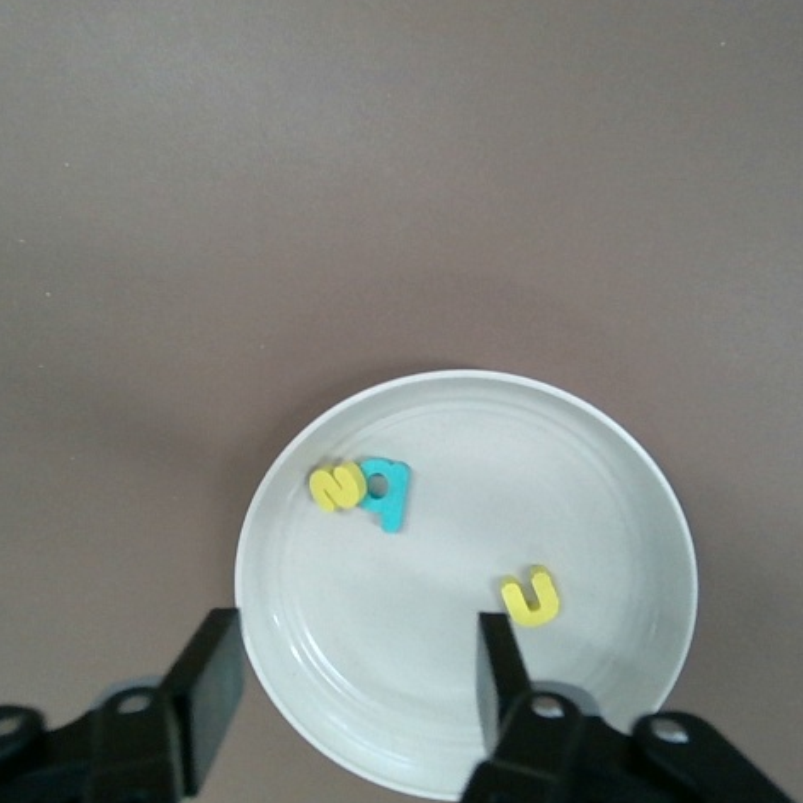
From the fingertips, the distance to the plate at 361,611 comes to fifteen centimetres.
